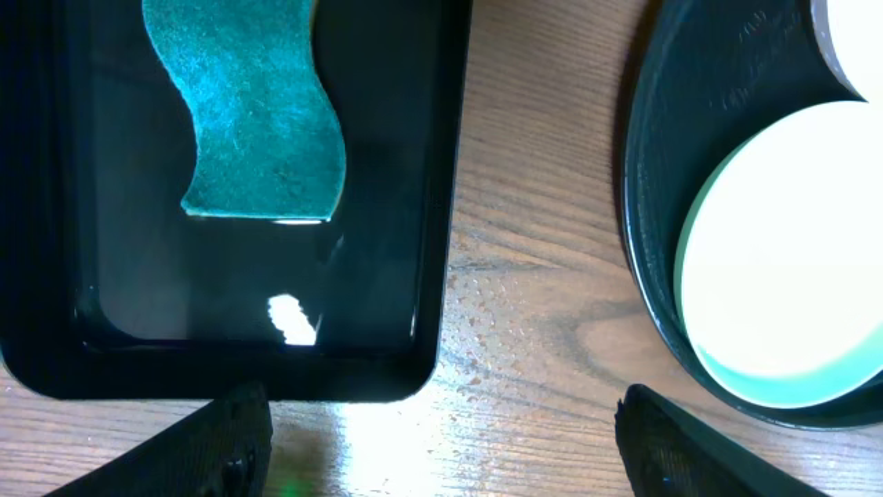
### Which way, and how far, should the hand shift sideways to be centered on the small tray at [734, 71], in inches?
right by 6.5 in

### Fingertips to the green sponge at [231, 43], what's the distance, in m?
0.177 m

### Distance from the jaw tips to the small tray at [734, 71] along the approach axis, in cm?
20.1 cm

